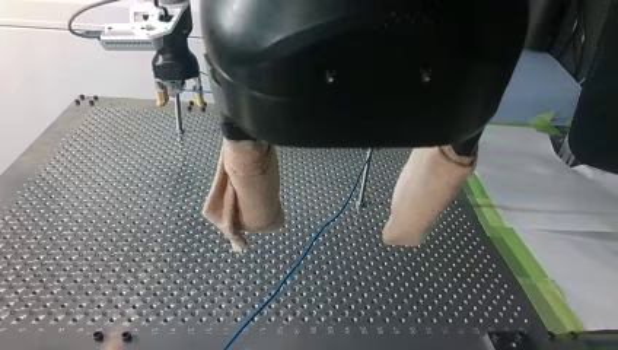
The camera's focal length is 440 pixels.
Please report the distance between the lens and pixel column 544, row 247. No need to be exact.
70 centimeters or so.
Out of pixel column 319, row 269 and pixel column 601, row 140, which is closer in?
It's pixel column 319, row 269.
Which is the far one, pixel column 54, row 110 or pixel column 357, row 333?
Probably pixel column 54, row 110.
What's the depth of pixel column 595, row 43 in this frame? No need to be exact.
Approximately 126 centimeters.
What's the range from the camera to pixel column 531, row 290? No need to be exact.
Around 61 centimeters.
